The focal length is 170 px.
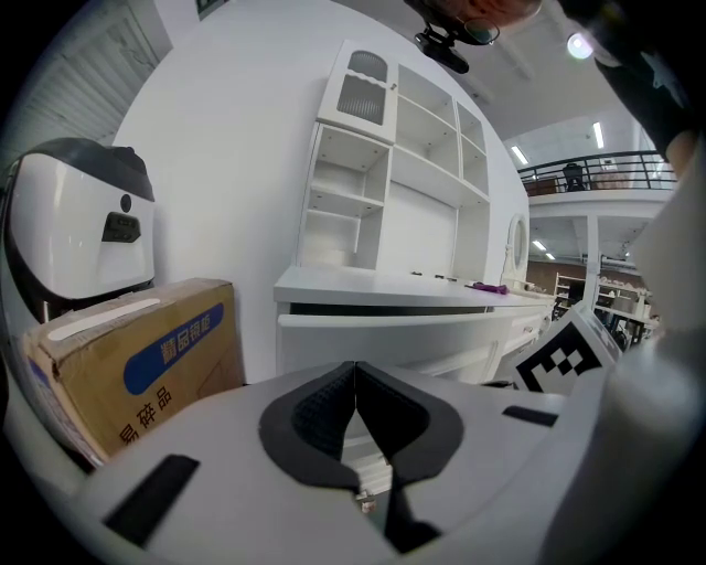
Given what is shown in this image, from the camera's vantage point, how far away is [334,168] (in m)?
0.691

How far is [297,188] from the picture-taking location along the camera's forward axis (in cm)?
62.2

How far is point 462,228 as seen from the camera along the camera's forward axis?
3.083ft

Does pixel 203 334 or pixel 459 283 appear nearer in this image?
pixel 203 334

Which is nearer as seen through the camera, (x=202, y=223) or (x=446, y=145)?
(x=202, y=223)

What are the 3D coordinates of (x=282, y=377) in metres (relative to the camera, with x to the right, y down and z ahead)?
(-0.040, 0.055, 0.084)

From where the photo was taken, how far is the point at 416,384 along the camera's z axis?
7.6 cm

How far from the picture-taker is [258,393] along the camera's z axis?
0.066m

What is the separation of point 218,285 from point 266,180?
45.2cm

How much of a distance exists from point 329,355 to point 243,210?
27.57 inches

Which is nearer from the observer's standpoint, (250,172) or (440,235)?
(250,172)

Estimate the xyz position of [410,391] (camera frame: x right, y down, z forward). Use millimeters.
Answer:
(28, 52, 69)

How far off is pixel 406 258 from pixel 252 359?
0.931m

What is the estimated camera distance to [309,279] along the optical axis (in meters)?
0.219

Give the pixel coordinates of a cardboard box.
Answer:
[132,353]

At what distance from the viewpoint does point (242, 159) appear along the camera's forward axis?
529 millimetres

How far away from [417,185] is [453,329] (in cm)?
88.3

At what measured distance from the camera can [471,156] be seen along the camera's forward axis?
75.6cm
